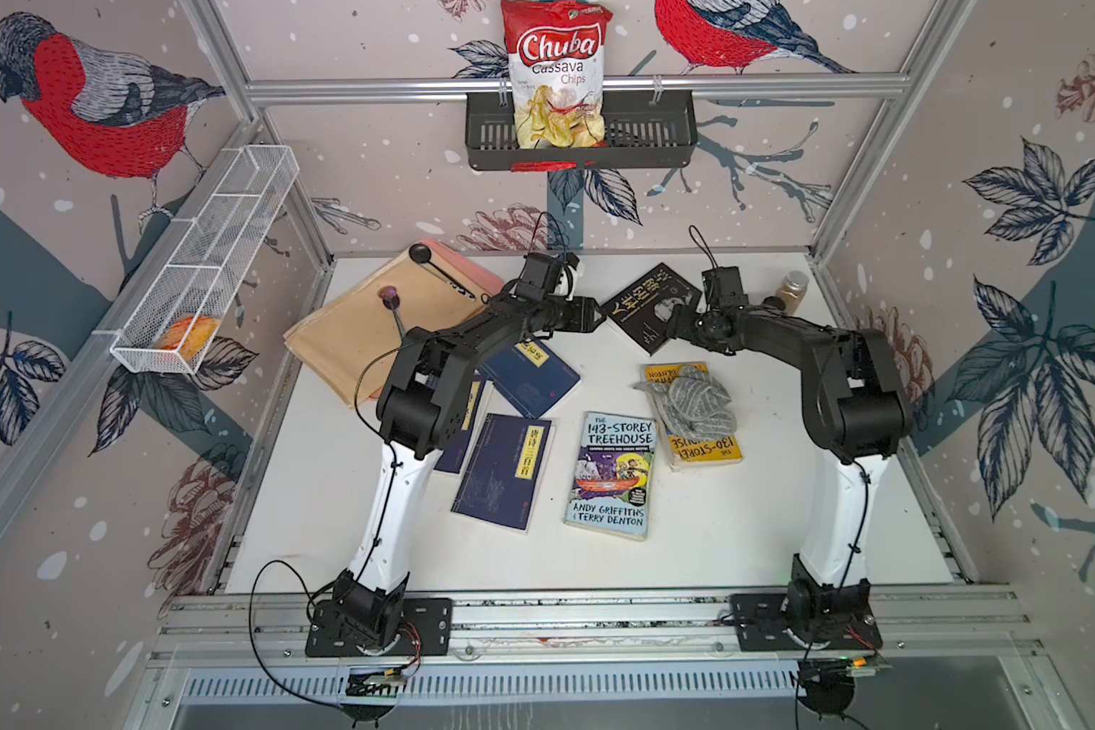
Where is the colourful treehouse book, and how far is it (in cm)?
(614, 455), 89.0 cm
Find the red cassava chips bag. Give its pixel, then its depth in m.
(556, 74), 0.834 m
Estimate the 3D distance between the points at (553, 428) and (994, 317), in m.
0.714
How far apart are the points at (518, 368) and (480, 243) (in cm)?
37.8
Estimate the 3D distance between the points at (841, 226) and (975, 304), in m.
0.401
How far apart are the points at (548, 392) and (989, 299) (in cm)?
72.6
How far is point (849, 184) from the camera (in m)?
1.113
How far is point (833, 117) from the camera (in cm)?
103.6
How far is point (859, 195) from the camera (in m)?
1.112
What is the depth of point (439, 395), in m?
0.610
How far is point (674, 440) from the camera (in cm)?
89.4
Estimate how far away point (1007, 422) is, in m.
0.779
